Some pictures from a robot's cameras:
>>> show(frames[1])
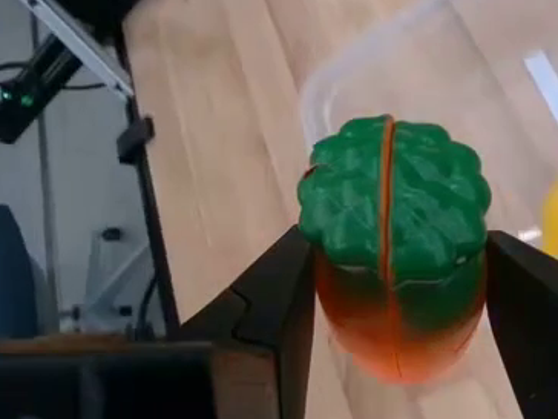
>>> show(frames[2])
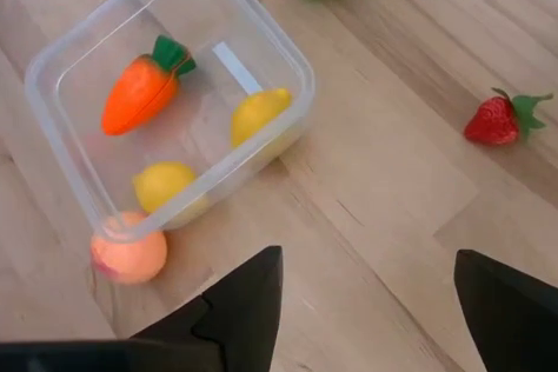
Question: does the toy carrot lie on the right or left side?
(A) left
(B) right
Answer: (A) left

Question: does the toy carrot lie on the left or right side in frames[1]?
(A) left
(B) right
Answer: (B) right

